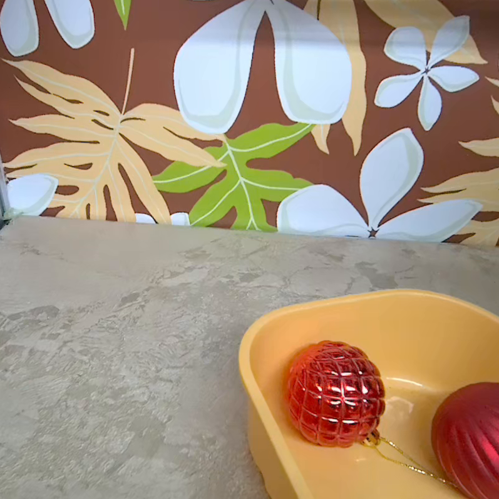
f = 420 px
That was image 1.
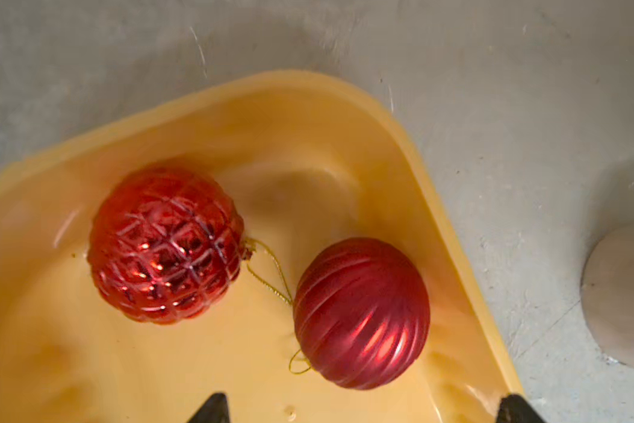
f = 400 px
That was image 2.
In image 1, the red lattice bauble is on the right.
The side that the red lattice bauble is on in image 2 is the left.
